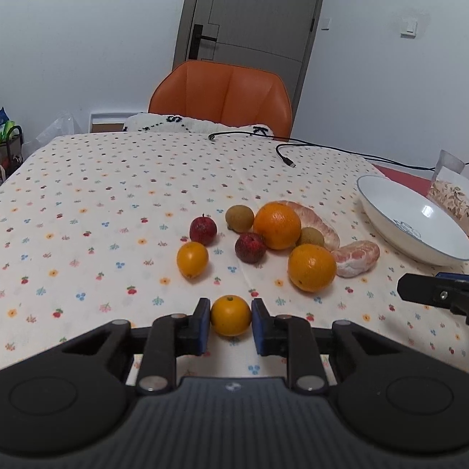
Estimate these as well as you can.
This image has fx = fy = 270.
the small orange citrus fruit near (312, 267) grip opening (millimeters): 38
